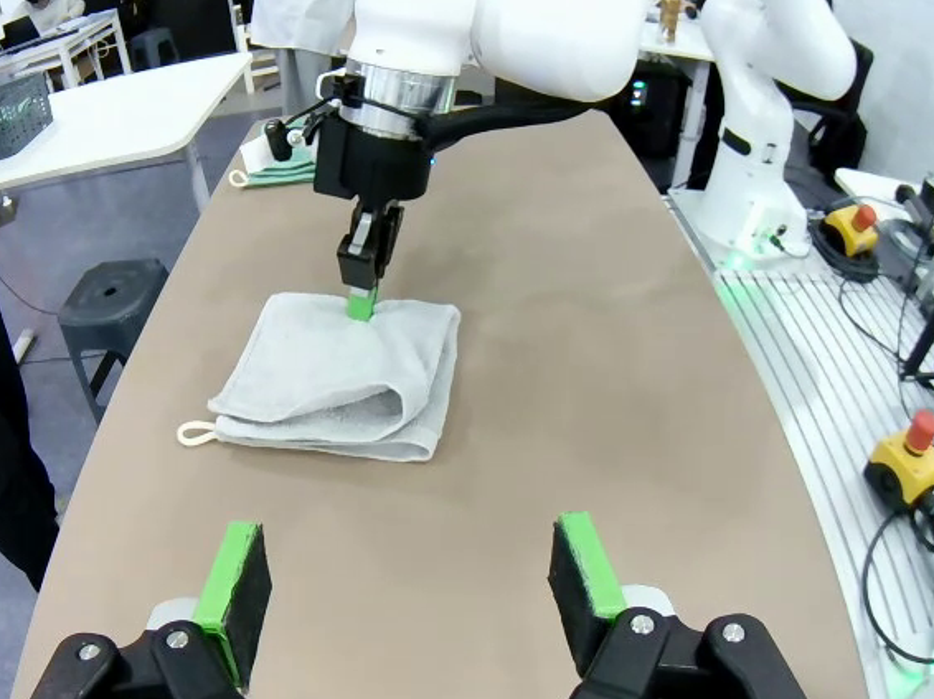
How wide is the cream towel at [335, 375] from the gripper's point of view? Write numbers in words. One hundred ninety-two millimetres.
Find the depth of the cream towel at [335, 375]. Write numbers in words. Five hundred twelve millimetres.
